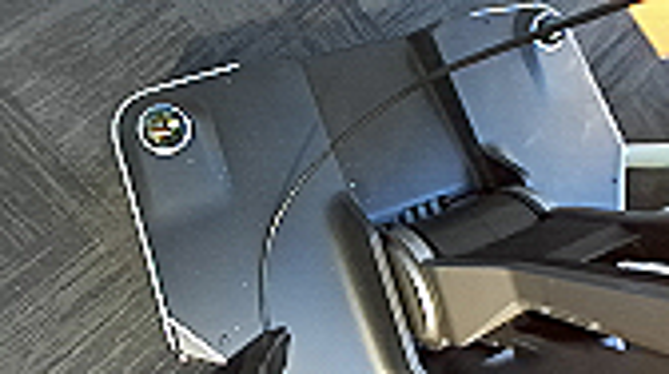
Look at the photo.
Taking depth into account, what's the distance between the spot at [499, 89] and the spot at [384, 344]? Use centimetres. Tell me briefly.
Approximately 37 cm.
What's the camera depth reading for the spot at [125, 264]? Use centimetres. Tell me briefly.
Roughly 61 cm.
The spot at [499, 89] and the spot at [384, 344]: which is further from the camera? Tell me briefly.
The spot at [499, 89] is the farther one.
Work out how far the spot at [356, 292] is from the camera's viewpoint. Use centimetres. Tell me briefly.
About 39 cm.
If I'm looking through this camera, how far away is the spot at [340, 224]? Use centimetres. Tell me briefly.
Its depth is about 41 cm.
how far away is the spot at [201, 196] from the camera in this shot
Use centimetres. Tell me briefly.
39 cm or so.
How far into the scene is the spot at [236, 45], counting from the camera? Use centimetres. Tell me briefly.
68 cm.
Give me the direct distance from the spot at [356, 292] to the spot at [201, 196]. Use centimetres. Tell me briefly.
Approximately 20 cm.
